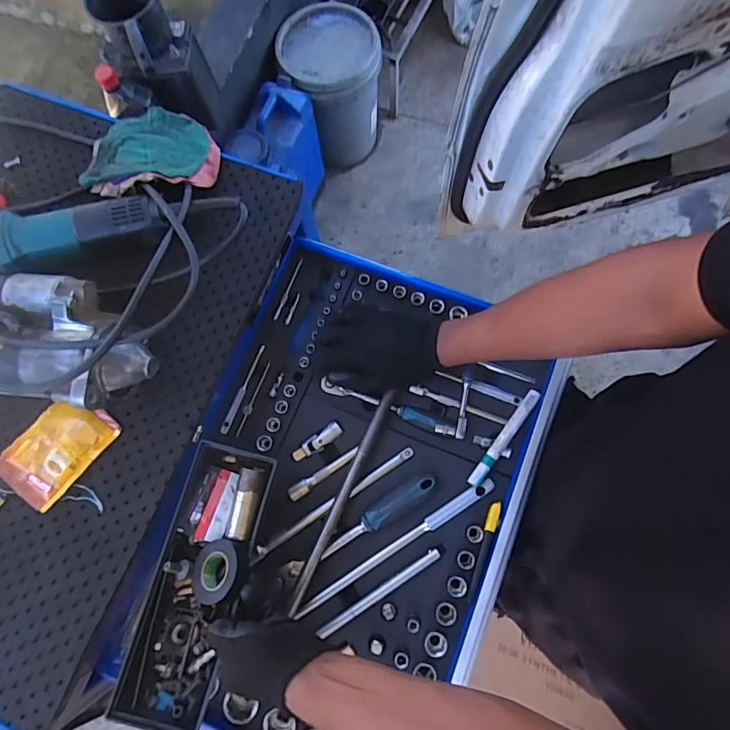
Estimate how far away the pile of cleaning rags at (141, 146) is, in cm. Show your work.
Edges: (79, 177), (220, 164)
True span across the view ≈ 17.6 cm
Span in pixels = √((220 - 79)² + (177 - 164)²) = 142 px
Focal length ≈ 470 px
Depth = focal length · true span / span in pixels = 470 · 17.6 / 142 = 58.3 cm
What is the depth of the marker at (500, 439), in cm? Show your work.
Edges: (536, 391), (472, 486)
True span across the view ≈ 14.3 cm
Span in pixels = √((536 - 472)² + (486 - 391)²) = 115 px
Depth = focal length · true span / span in pixels = 470 · 14.3 / 115 = 58.4 cm
